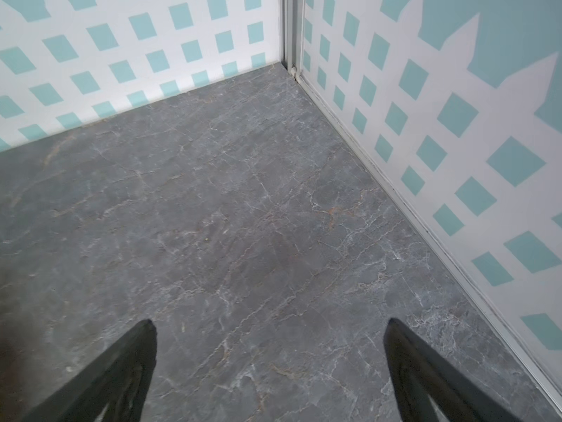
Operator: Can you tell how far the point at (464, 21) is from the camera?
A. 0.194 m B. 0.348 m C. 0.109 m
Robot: A.
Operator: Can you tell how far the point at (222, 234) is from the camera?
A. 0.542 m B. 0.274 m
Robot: B.
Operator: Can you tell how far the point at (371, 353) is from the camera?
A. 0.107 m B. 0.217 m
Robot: B.
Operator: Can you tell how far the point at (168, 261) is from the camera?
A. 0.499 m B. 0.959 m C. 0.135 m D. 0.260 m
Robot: D.
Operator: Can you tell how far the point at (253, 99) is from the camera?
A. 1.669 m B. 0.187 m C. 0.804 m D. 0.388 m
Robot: D.
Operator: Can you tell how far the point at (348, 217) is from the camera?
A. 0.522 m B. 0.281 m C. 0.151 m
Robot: B.
